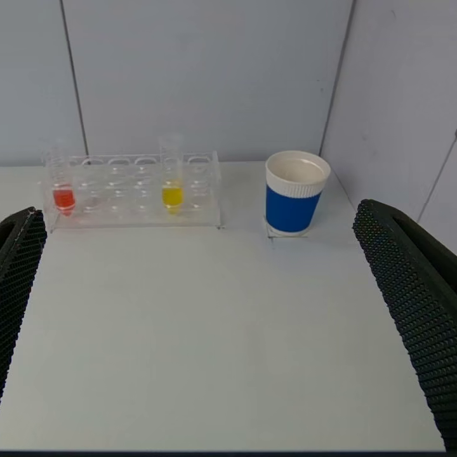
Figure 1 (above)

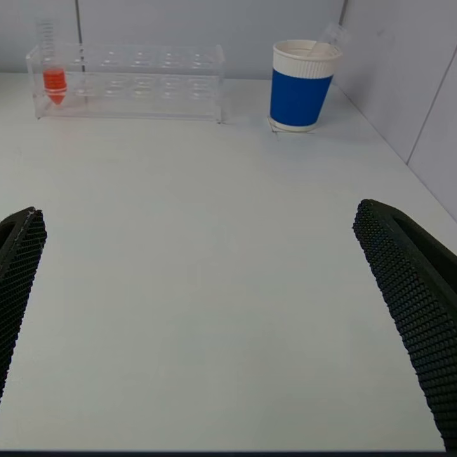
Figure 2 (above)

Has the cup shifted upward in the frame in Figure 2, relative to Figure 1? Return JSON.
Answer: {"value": "yes"}
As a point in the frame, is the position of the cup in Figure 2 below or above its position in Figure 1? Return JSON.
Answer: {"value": "above"}
